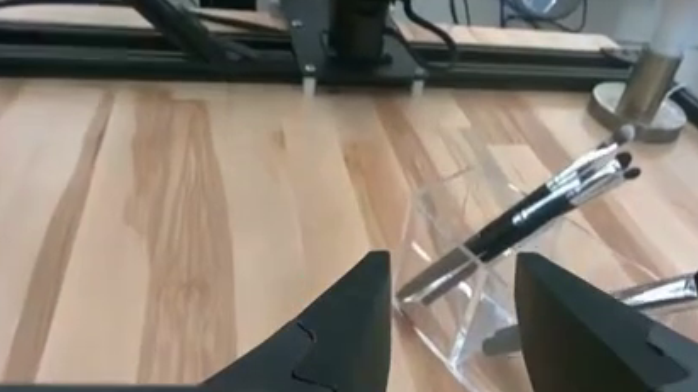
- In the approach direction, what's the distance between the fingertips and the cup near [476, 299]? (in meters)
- The cup near [476, 299]: 0.172 meters.
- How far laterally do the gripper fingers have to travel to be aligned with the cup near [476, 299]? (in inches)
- Maybe 1.2 inches to the right.
